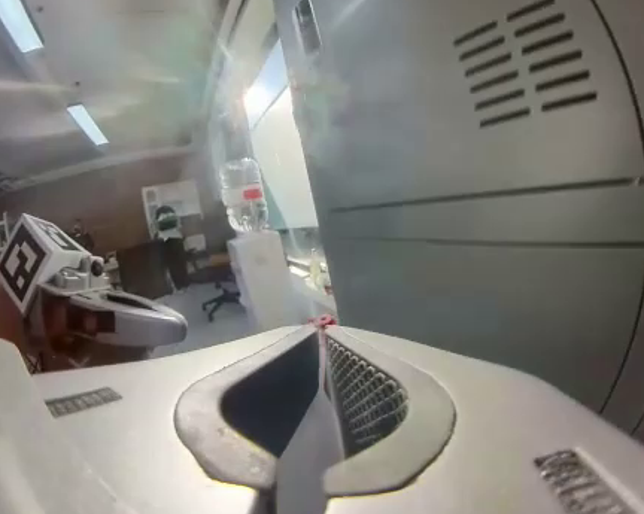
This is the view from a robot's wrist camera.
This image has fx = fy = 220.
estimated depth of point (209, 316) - 7.7 ft.
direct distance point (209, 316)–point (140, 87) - 9.4 ft.
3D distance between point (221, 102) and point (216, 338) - 9.4 ft.
